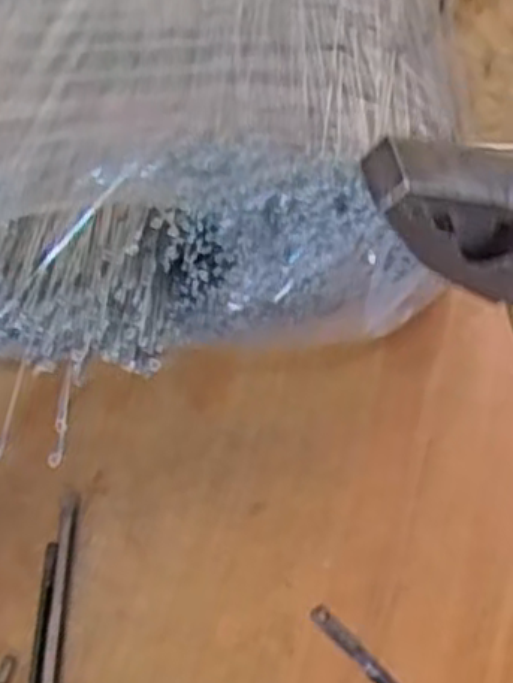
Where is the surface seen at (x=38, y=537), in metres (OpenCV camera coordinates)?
(-0.071, 0.064, 0.315)

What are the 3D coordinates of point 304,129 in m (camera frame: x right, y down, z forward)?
(0.016, -0.063, 0.316)

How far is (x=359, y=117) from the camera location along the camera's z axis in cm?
31.9

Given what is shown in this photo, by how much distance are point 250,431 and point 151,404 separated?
0.039 meters

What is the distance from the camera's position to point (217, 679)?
27.1 centimetres

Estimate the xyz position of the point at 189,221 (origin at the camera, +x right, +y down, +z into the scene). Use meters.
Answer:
(-0.020, -0.035, 0.314)

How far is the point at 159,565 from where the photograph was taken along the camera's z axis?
0.300 meters

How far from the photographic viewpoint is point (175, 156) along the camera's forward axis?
0.317 m

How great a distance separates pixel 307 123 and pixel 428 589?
14.9cm

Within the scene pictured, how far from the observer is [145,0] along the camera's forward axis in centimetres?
39.8

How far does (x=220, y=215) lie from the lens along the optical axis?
313 millimetres

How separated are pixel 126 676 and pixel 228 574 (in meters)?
0.043

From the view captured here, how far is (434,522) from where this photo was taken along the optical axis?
297 millimetres

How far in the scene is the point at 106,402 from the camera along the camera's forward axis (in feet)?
1.141

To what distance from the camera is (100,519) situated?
31.8 centimetres
